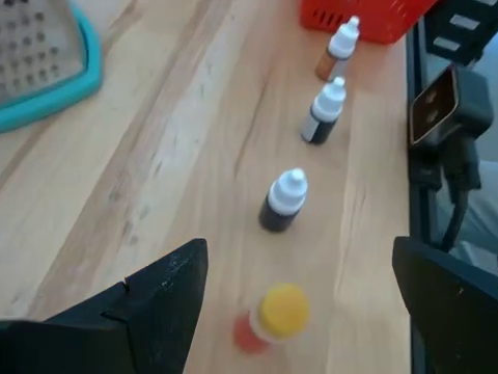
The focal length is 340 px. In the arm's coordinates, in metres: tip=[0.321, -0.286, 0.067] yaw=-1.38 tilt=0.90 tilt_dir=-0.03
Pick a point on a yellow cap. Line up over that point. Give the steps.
Yellow cap: pixel (275, 316)
Spot straight below the gripper: (250, 296)
Offset right in the picture ≈ 0.002 m
Offset up in the picture ≈ -0.016 m
Picture right, in the arm's axes = (cos(yaw), sin(yaw)) = (cos(-1.38), sin(-1.38)) = (0.190, -0.982)
Picture up, in the arm's axes = (-sin(yaw), cos(yaw)) = (0.982, 0.190)
Move = offset right × picture right + offset up × picture up = 0.002 × (0.190, -0.982) + (-0.016) × (0.982, 0.190) = (-0.015, -0.005) m
New position = tip + move = (0.321, -0.286) + (-0.015, -0.005) = (0.306, -0.291) m
Length of the move = √((-0.015)² + (-0.005)²) = 0.016 m
Lined up before the move (within 0.02 m)? 0.016 < 0.02, so yes
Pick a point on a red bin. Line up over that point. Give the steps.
Red bin: pixel (368, 16)
Spot straight below the gripper: (250, 296)
Offset right in the picture ≈ 0.086 m
Offset up in the picture ≈ 0.217 m
Picture right, in the arm's axes = (cos(yaw), sin(yaw)) = (cos(-1.38), sin(-1.38)) = (0.190, -0.982)
Picture up, in the arm's axes = (-sin(yaw), cos(yaw)) = (0.982, 0.190)
Move = offset right × picture right + offset up × picture up = 0.086 × (0.190, -0.982) + 0.217 × (0.982, 0.190) = (0.229, -0.043) m
New position = tip + move = (0.321, -0.286) + (0.229, -0.043) = (0.550, -0.329) m
Length of the move = √(0.229² + (-0.043)²) = 0.233 m
Lined up before the move (within 0.02 m)? 0.233 ≥ 0.02, so no
